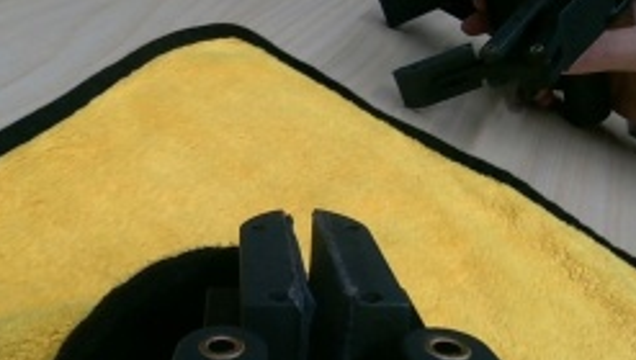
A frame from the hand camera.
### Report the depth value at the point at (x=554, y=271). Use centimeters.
~24.7 centimeters.

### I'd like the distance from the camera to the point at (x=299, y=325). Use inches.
~3.1 inches.

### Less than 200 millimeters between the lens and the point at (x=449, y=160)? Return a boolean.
False

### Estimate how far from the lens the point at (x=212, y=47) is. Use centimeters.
~28.0 centimeters.

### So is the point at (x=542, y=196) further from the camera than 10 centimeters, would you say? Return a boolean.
True

